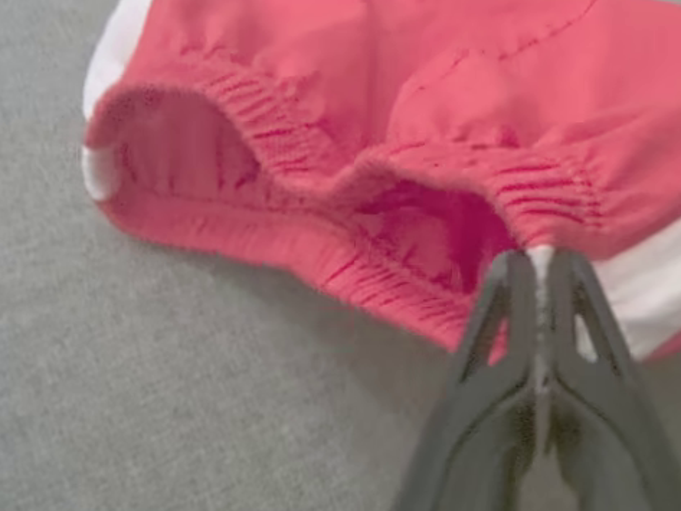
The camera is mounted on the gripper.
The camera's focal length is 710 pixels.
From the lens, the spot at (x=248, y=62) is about 21.5 cm away.
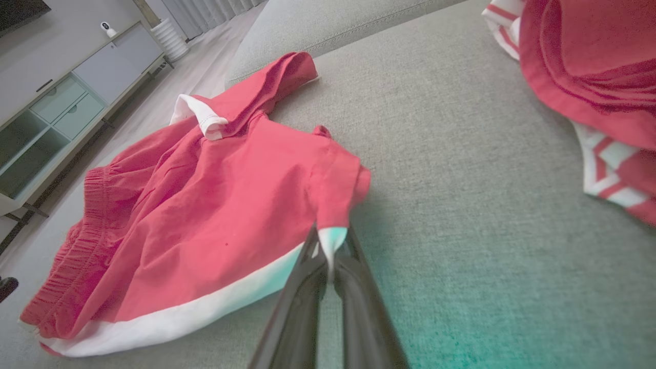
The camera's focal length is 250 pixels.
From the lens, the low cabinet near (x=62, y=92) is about 167.2 cm away.
